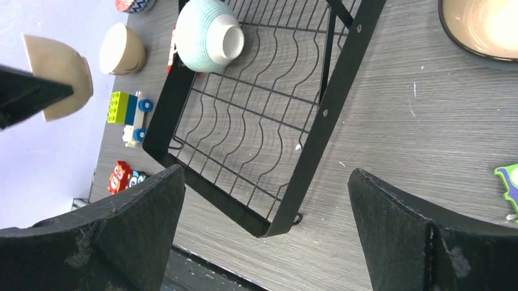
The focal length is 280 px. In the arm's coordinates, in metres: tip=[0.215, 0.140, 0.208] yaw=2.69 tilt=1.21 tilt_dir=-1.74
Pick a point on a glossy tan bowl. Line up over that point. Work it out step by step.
Glossy tan bowl: pixel (493, 10)
Going straight down, the gripper lands at: (375, 190)
Offset right in the picture ≈ 0.128 m
Offset up in the picture ≈ 0.155 m
Picture right, in the arm's axes = (cos(yaw), sin(yaw)) = (cos(2.69), sin(2.69)) = (-0.900, 0.436)
Picture up, in the arm's axes = (-sin(yaw), cos(yaw)) = (-0.436, -0.900)
Move = offset right × picture right + offset up × picture up = 0.128 × (-0.900, 0.436) + 0.155 × (-0.436, -0.900) = (-0.183, -0.084) m
Goal = tip + move = (0.215, 0.140) + (-0.183, -0.084) = (0.032, 0.056) m
Distance to move = √((-0.183)² + (-0.084)²) = 0.201 m
Lined up to begin with (within 0.02 m)? 0.201 ≥ 0.02, so no
